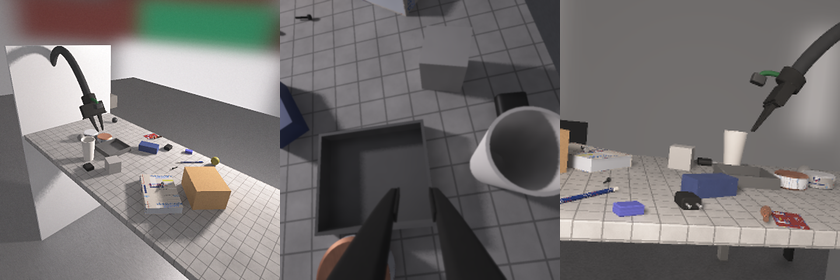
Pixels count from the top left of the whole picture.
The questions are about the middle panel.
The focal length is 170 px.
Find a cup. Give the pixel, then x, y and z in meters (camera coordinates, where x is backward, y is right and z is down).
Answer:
(530, 152), at (-0.182, 0.111, 0.013)

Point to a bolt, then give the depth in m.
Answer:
(307, 17), 0.327 m

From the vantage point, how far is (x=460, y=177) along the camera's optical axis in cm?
23.7

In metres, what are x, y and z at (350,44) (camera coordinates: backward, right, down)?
(-0.311, -0.126, -0.174)

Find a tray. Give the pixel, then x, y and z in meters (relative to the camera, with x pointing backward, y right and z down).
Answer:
[370,174], at (-0.243, -0.070, 0.049)

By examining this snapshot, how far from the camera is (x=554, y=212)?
21.9 cm

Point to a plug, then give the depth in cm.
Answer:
(510,101), 24.0 cm

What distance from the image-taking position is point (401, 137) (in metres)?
0.25

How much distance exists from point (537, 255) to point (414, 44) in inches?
13.52

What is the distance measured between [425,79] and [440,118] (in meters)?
0.06

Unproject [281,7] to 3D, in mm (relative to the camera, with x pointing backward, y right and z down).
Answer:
(-352, -291, -280)

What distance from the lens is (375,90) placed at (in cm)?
28.2

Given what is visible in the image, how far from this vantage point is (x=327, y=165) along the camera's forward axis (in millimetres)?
244

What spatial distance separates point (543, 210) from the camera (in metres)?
0.22

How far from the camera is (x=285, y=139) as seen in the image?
0.26m

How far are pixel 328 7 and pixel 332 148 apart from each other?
0.29 m

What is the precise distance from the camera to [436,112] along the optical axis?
0.26 metres

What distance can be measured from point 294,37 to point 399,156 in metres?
0.32
